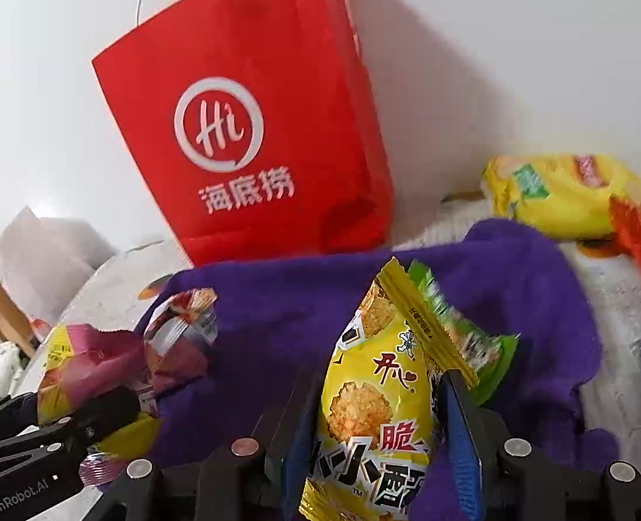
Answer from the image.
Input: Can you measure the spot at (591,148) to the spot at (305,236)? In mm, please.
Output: Somewhere around 337 millimeters.
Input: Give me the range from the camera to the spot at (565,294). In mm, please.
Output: 173 millimeters.
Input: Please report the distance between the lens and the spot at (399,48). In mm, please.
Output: That's 312 millimeters.
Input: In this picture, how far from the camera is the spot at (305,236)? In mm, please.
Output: Roughly 331 millimeters from the viewpoint.
